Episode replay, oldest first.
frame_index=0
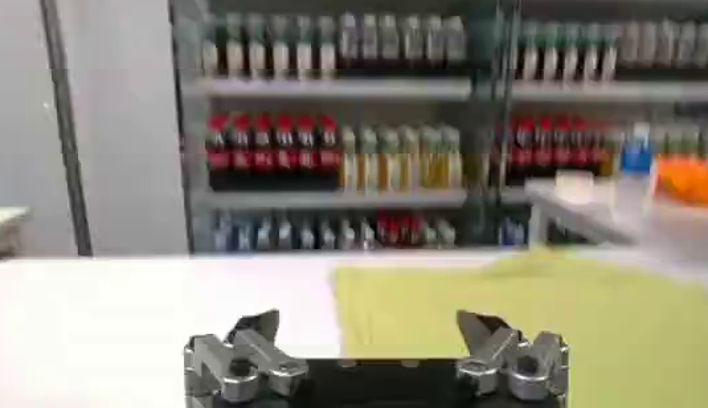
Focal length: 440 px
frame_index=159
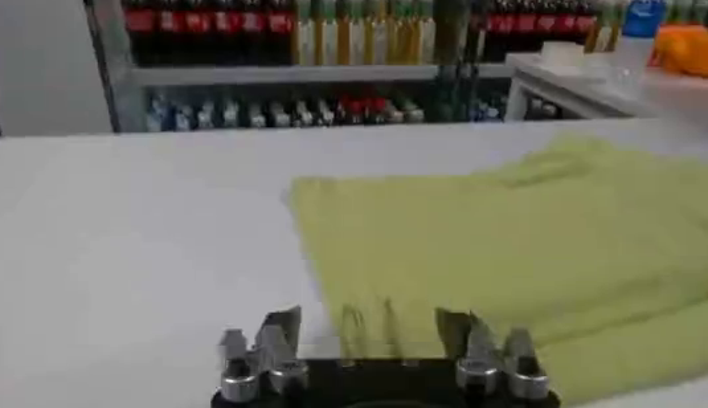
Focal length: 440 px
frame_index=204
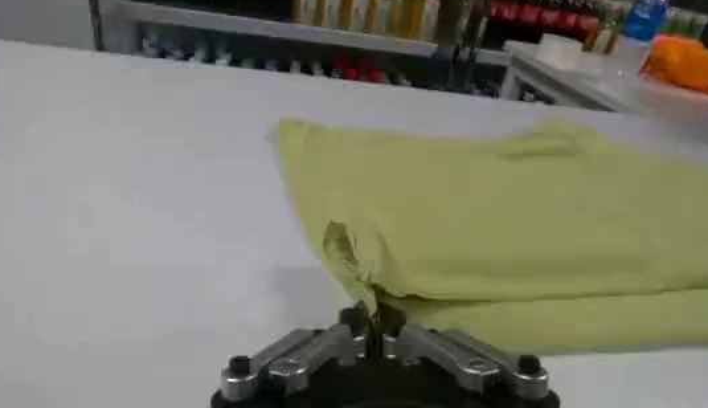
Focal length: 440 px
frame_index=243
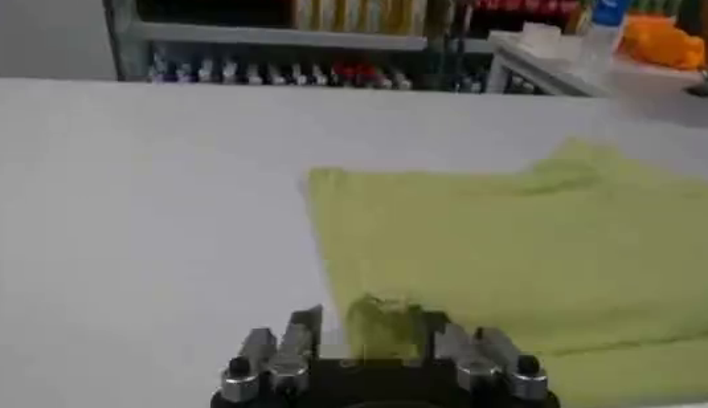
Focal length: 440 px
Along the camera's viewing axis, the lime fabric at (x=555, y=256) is 0.38 metres out.
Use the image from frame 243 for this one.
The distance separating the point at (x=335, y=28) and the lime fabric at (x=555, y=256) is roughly 1.17 metres.
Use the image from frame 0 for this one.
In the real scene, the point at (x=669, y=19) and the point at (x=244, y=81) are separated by 1.67 metres, point to point.
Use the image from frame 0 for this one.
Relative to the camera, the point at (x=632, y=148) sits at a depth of 1.05 metres.
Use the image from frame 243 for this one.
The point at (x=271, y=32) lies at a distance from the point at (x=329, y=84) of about 0.26 metres.
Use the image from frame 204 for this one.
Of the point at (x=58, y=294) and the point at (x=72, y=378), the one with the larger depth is the point at (x=58, y=294).
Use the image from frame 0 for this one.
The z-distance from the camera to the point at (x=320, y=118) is 1.54 metres.
